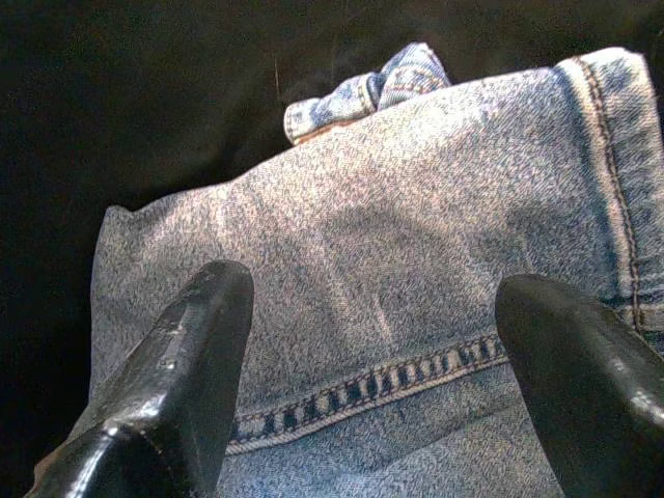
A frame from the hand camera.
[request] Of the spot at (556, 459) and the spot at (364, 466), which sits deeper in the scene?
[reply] Looking at the spot at (556, 459) and the spot at (364, 466), the one further back is the spot at (364, 466).
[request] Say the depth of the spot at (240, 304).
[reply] The spot at (240, 304) is at a depth of 3.7in.
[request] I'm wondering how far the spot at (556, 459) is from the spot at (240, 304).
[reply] The direct distance between the spot at (240, 304) and the spot at (556, 459) works out to 2.7in.
